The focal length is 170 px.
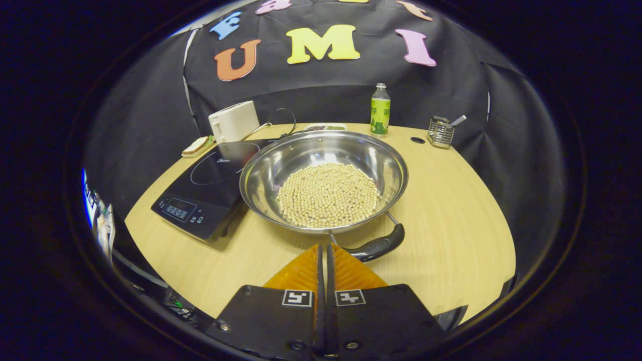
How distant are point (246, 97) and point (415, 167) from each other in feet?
2.925

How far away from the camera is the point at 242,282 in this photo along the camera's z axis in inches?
6.68

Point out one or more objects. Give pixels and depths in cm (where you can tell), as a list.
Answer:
- divided snack tray (323, 128)
- wooden table (451, 211): 23.1 cm
- steel pot (323, 180): 32.1 cm
- black induction cooktop (206, 186): 28.2 cm
- green bottle (379, 110): 43.7 cm
- wire utensil holder (442, 131)

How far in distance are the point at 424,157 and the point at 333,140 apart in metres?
0.268

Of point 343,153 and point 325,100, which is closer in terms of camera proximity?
point 343,153

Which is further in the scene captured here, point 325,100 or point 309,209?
point 325,100

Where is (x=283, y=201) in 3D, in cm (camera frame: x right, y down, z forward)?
(-7.0, 3.5, 28.7)

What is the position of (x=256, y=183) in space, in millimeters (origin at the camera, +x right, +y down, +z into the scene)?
(-117, -1, 273)

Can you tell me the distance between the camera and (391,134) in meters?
0.530

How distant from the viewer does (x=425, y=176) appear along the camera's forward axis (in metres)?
0.322

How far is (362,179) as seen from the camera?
1.009ft

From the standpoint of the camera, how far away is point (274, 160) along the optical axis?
0.329 m

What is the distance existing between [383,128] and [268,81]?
64.6 centimetres

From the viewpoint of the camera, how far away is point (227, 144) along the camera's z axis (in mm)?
447

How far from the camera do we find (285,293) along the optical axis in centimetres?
6.5

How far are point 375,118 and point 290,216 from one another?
43.2 cm

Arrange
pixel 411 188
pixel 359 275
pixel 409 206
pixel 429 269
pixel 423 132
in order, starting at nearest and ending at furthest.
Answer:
pixel 359 275
pixel 429 269
pixel 409 206
pixel 411 188
pixel 423 132

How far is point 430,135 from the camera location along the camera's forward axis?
0.466 metres
